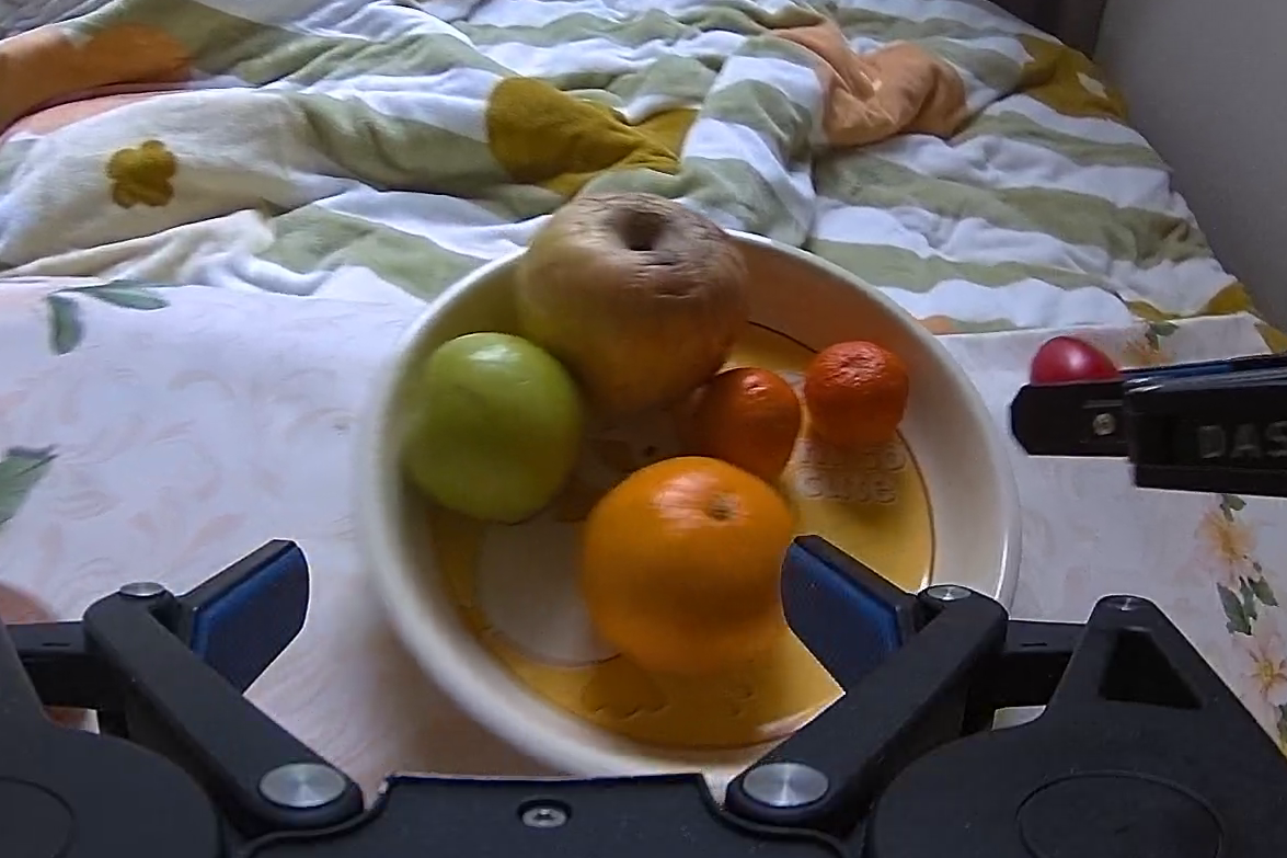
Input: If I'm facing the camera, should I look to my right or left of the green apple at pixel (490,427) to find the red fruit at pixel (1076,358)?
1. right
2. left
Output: 2.
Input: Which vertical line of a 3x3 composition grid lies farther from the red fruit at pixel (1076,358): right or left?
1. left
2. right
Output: 1.
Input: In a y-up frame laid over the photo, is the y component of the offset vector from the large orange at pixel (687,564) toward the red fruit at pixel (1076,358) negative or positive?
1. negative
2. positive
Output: 2.
